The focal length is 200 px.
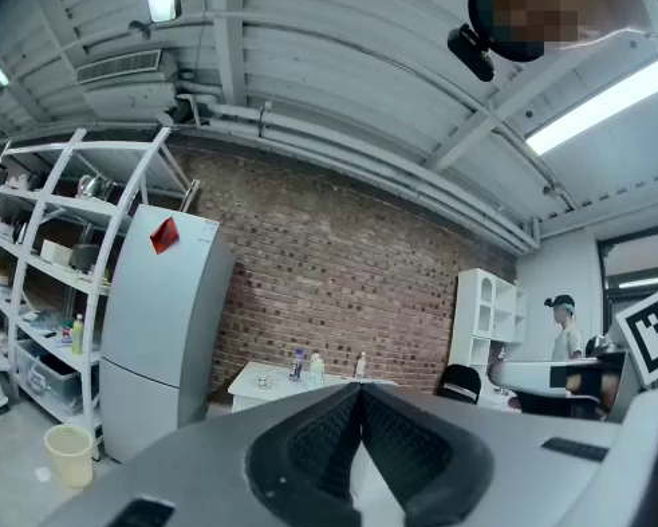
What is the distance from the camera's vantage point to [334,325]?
1561 mm

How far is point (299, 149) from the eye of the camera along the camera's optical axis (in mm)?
1653

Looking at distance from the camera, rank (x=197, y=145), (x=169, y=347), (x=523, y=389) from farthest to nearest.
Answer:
(x=197, y=145) > (x=169, y=347) > (x=523, y=389)

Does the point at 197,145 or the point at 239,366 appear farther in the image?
the point at 197,145

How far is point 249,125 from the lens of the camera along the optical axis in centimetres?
152.4

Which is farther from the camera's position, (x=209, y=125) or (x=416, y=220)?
(x=416, y=220)

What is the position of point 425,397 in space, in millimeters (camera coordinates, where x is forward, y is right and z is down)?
(83, 48, 68)

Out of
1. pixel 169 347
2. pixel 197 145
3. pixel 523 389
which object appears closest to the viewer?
pixel 523 389

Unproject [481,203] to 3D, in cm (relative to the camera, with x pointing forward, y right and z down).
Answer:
(165.3, 147.4, -63.7)

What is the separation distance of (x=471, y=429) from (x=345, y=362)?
1.633 meters

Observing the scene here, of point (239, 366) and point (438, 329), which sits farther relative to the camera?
point (438, 329)

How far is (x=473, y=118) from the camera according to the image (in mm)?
1217

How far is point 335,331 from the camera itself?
61.08 inches

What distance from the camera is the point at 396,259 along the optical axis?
5.930ft

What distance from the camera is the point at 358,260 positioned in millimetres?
1726

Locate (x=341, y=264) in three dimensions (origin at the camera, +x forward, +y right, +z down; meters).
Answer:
(1.687, 0.099, 0.010)

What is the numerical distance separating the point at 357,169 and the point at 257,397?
1818 millimetres

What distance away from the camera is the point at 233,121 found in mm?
1505

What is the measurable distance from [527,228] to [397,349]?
8.212 ft

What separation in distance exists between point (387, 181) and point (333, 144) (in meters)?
0.591

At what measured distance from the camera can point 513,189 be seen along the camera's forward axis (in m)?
1.721

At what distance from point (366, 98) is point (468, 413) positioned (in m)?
2.020

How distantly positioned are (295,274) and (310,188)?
0.786 metres
